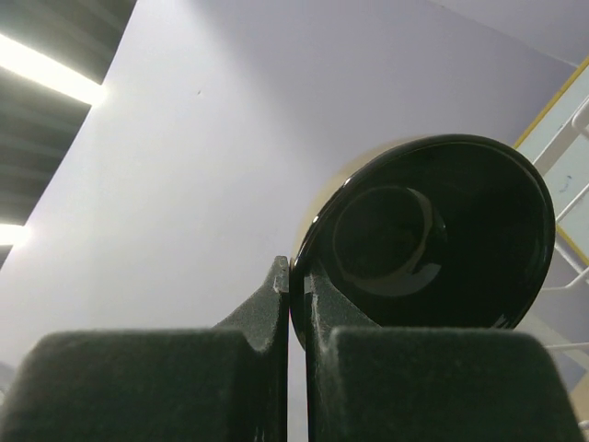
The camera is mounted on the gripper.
(1) Measure the straight-line distance from pixel (51, 322) to pixel (1, 144).
A: 115.8 centimeters
B: 453.6 centimeters
C: 229.2 centimeters
D: 58.5 centimeters
Solution: A: 115.8 centimeters
(2) Find the distance between pixel (39, 68) and pixel (165, 316).
A: 28.1 centimeters
B: 139.6 centimeters
C: 48.0 centimeters
D: 81.8 centimeters
Solution: B: 139.6 centimeters
(3) Between pixel (28, 39) and pixel (165, 316), which is further from where the shot was taken?
A: pixel (165, 316)
B: pixel (28, 39)
Solution: B: pixel (28, 39)
(4) how far is pixel (444, 391) from pixel (28, 39) in real life
A: 365.4 centimeters
B: 66.6 centimeters
C: 207.2 centimeters
D: 117.4 centimeters
Solution: C: 207.2 centimeters
(5) Check whether the distance from the camera to pixel (519, 308) is below 35 centimeters.
A: No
B: Yes
Solution: B: Yes
(6) Tell me how far into the scene pixel (51, 322) sits, measured from the camera.
A: 165.3 centimeters
B: 34.1 centimeters
C: 75.1 centimeters
D: 15.5 centimeters
Solution: C: 75.1 centimeters
(7) Depth reading at pixel (444, 391)?
A: 3.1 centimeters
B: 5.0 centimeters
Solution: A: 3.1 centimeters
